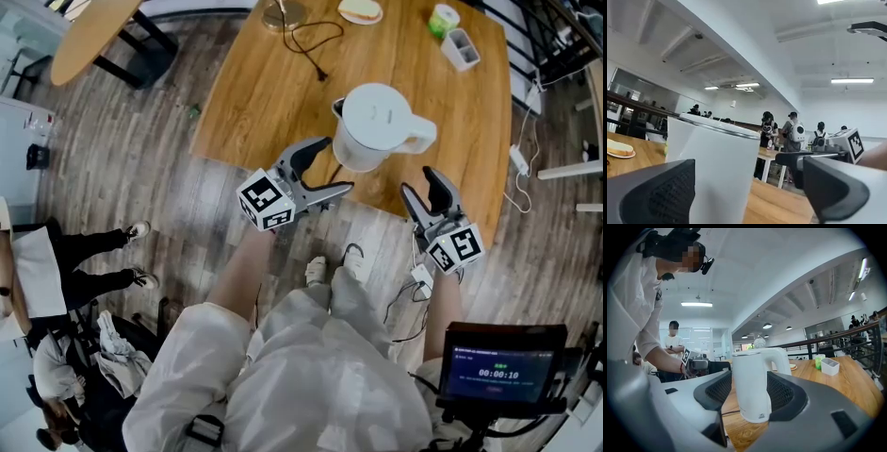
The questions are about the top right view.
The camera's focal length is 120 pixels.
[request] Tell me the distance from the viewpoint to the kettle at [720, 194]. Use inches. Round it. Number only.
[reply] 5
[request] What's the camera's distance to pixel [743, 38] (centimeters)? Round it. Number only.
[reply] 194
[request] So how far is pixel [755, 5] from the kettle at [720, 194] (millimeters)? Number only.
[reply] 3046
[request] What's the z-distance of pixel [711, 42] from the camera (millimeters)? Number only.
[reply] 3822
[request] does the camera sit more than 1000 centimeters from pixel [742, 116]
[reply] no
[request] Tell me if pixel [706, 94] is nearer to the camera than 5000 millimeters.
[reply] no
